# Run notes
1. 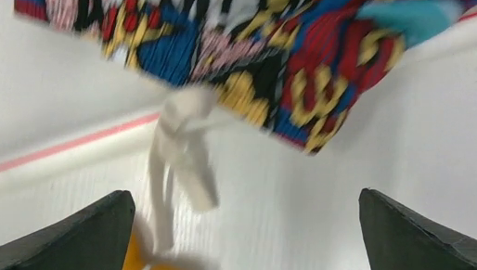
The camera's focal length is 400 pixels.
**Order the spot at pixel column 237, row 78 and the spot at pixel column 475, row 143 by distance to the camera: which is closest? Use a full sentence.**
For the spot at pixel column 237, row 78 versus the spot at pixel column 475, row 143, closer to the camera is the spot at pixel column 237, row 78.

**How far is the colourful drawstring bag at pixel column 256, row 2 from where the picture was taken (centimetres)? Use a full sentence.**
Along the camera's viewing axis, the colourful drawstring bag at pixel column 256, row 2 is 23.2 centimeters out.

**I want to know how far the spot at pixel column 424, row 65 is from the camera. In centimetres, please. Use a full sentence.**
The spot at pixel column 424, row 65 lies at roughly 24.3 centimeters from the camera.

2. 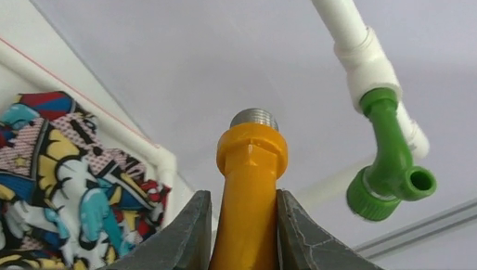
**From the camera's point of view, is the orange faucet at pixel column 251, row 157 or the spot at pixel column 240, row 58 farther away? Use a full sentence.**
Of the pair the spot at pixel column 240, row 58 and the orange faucet at pixel column 251, row 157, the one farther out is the spot at pixel column 240, row 58.

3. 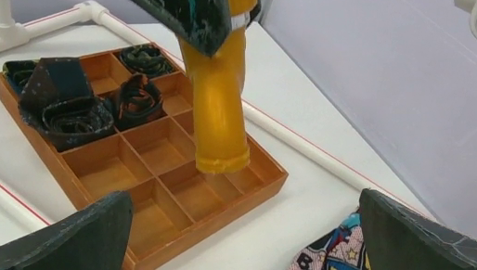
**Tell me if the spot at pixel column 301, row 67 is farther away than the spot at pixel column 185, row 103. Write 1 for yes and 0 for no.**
1

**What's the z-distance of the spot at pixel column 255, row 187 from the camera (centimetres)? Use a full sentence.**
Relative to the camera, the spot at pixel column 255, row 187 sits at a depth of 59.6 centimeters.

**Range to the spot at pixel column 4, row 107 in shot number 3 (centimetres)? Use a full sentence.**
Along the camera's viewing axis, the spot at pixel column 4, row 107 in shot number 3 is 57.6 centimeters out.

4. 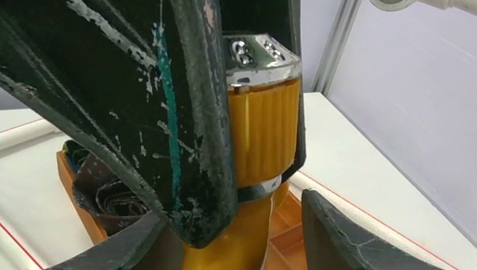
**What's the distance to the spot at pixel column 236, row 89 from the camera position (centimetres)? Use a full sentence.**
In this image, the depth of the spot at pixel column 236, row 89 is roughly 8.3 centimeters.

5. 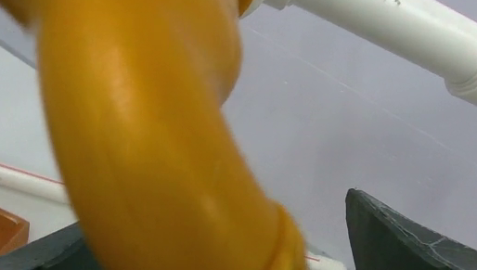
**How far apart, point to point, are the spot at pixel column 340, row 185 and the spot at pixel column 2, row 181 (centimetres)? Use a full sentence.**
distance from the spot at pixel column 340, row 185 to the spot at pixel column 2, row 181 is roughly 43.1 centimeters

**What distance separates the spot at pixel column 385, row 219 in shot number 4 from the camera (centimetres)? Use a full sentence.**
From where the picture was taken, the spot at pixel column 385, row 219 in shot number 4 is about 63.0 centimeters away.

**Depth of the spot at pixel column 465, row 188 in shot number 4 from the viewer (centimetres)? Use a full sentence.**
The depth at the spot at pixel column 465, row 188 in shot number 4 is 66.1 centimeters.

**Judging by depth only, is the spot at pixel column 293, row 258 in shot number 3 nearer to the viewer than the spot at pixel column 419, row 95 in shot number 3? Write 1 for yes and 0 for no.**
1

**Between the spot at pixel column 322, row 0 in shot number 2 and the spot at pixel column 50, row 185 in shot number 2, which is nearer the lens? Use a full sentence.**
When the spot at pixel column 50, row 185 in shot number 2 and the spot at pixel column 322, row 0 in shot number 2 are compared by distance to the camera, the closer is the spot at pixel column 322, row 0 in shot number 2.

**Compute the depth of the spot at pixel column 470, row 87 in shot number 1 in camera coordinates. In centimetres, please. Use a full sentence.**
The depth at the spot at pixel column 470, row 87 in shot number 1 is 23.7 centimeters.

